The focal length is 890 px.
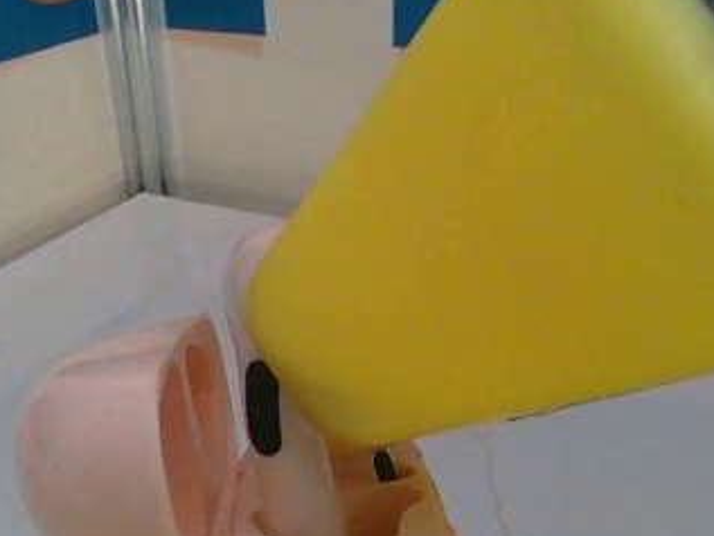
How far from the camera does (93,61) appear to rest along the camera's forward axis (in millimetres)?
741

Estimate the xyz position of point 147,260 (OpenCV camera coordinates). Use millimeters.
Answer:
(-151, -5, 639)

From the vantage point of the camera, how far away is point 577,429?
447mm

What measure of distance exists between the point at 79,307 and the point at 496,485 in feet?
1.006

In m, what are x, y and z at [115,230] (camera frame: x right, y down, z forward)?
(-0.187, -0.028, 0.687)

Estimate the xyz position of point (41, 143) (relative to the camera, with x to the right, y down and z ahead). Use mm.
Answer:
(-249, -98, 701)

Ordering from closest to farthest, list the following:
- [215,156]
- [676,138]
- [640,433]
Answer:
[676,138], [640,433], [215,156]

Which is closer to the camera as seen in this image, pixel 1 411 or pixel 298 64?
pixel 1 411

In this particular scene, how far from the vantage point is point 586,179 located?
0.175 feet

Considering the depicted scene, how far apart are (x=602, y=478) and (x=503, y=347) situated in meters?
0.381

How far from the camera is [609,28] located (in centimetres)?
5.1

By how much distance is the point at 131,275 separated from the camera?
2.022 ft

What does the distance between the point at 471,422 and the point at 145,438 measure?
0.025 meters

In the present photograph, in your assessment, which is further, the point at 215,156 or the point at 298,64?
the point at 215,156

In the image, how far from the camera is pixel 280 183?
0.763 meters

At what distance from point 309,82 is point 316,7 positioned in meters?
0.057

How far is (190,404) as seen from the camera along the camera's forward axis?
8.4 centimetres

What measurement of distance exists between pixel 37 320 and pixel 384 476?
20.51 inches

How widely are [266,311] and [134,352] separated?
0.019 m

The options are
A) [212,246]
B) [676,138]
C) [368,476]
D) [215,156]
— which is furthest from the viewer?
[215,156]

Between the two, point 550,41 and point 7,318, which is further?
point 7,318

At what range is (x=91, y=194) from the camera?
2.492ft

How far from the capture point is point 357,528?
0.078 meters
